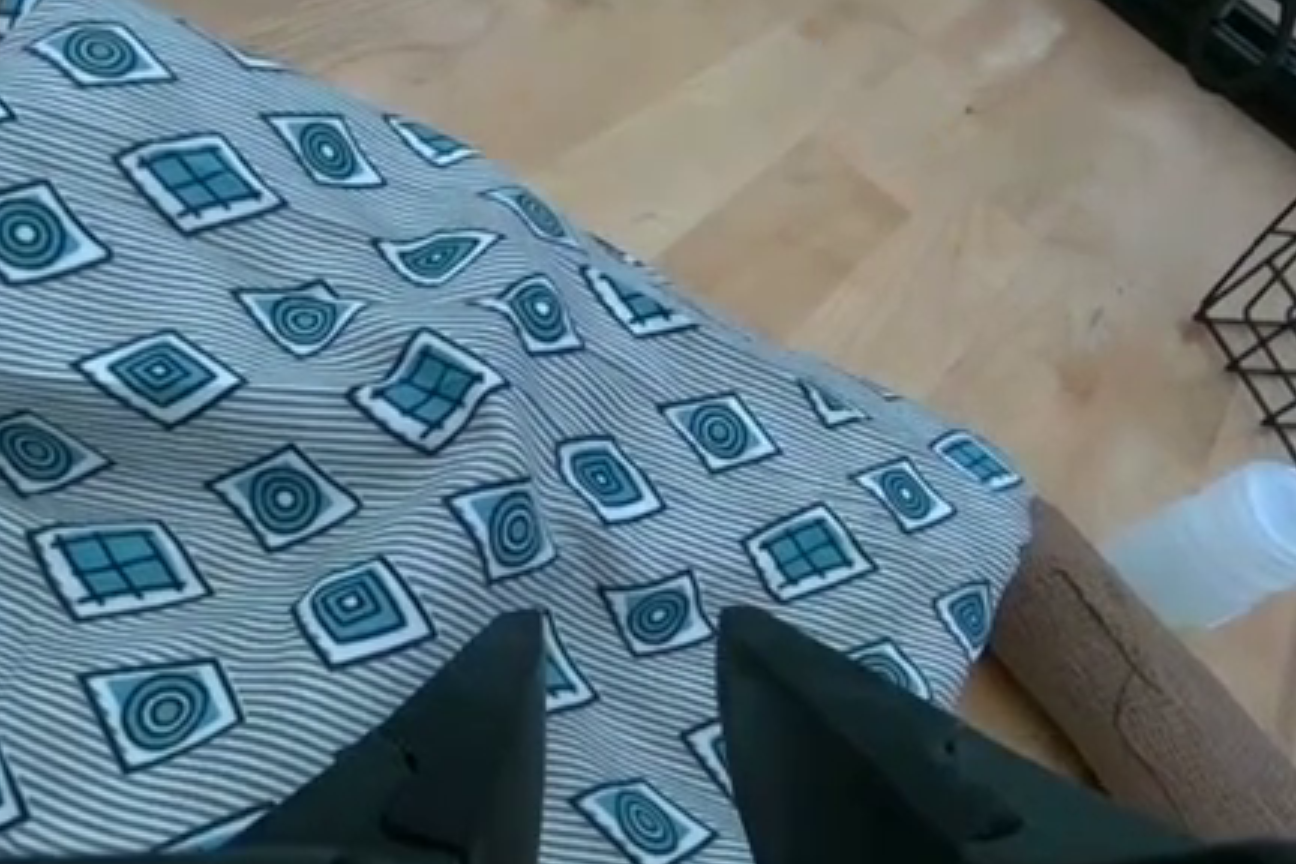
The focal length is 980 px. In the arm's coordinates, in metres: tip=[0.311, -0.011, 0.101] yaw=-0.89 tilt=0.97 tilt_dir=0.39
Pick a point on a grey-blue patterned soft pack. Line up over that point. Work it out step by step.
Grey-blue patterned soft pack: pixel (265, 433)
Where the gripper would land: (390, 833)
Gap right in the image ≈ -0.040 m
Gap up in the image ≈ 0.046 m
Image right, in the arm's axes = (cos(yaw), sin(yaw)) = (cos(-0.89), sin(-0.89)) = (0.629, -0.777)
Image up, in the arm's axes = (-sin(yaw), cos(yaw)) = (0.777, 0.629)
Move = gap right * image right + gap up * image up = -0.040 * (0.629, -0.777) + 0.046 * (0.777, 0.629) = (0.011, 0.060) m
Target = tip + move = (0.311, -0.011) + (0.011, 0.060) = (0.322, 0.049) m
Distance to move = sqrt(0.011^2 + 0.060^2) = 0.061 m
Lined up to begin with (within 0.02 m)? 0.061 >= 0.02, so no
